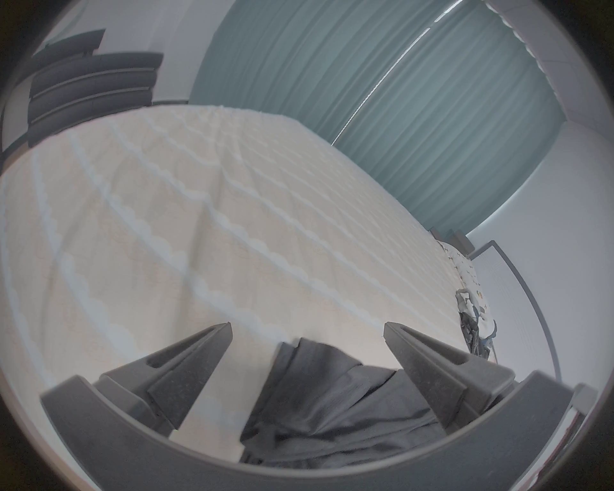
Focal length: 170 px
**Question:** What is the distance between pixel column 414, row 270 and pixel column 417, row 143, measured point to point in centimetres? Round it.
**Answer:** 134 centimetres

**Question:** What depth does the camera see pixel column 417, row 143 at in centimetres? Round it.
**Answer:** 112 centimetres

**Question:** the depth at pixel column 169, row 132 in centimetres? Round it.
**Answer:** 22 centimetres

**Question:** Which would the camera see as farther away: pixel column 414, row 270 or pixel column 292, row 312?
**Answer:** pixel column 414, row 270

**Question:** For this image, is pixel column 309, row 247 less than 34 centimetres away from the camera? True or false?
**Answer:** true

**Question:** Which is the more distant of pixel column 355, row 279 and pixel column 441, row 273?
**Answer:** pixel column 441, row 273

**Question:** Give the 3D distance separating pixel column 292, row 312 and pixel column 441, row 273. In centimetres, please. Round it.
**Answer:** 82 centimetres

